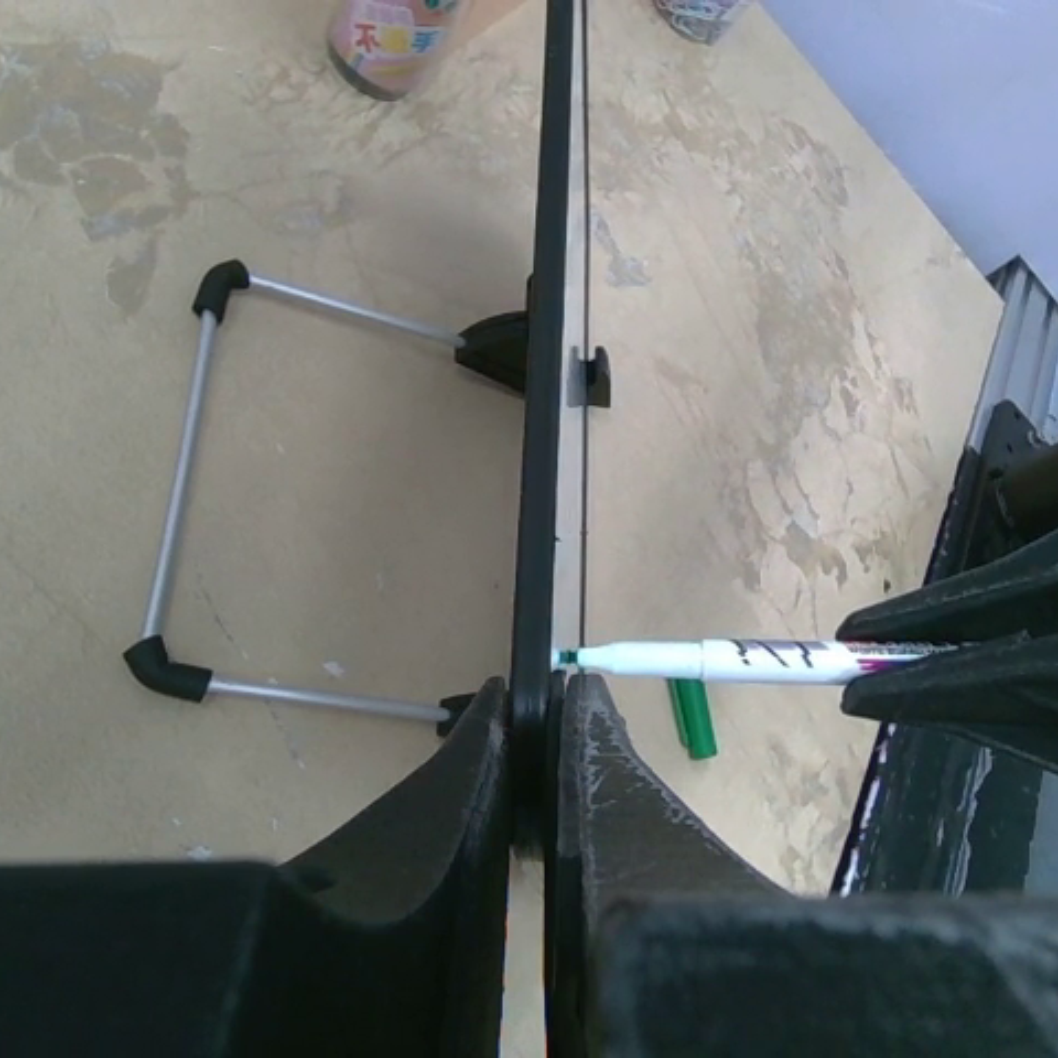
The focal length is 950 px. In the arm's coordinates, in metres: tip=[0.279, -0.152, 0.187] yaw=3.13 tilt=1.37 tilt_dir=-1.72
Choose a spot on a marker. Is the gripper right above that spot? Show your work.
Marker: pixel (715, 660)
Going straight down, the gripper lands at: (238, 860)
Gap right in the picture ≈ 0.064 m
Gap up in the picture ≈ 0.031 m
Picture right, in the arm's axes = (cos(yaw), sin(yaw)) = (cos(3.13), sin(3.13)) = (-1.000, 0.012)
Picture up, in the arm's axes = (-sin(yaw), cos(yaw)) = (-0.012, -1.000)
Move = gap right × picture right + gap up × picture up = 0.064 × (-1.000, 0.012) + 0.031 × (-0.012, -1.000) = (-0.064, -0.030) m
New position = tip + move = (0.279, -0.152) + (-0.064, -0.030) = (0.215, -0.182) m
Distance to move = √((-0.064)² + (-0.030)²) = 0.071 m
Lined up (within 0.02 m)? 0.071 ≥ 0.02, so no
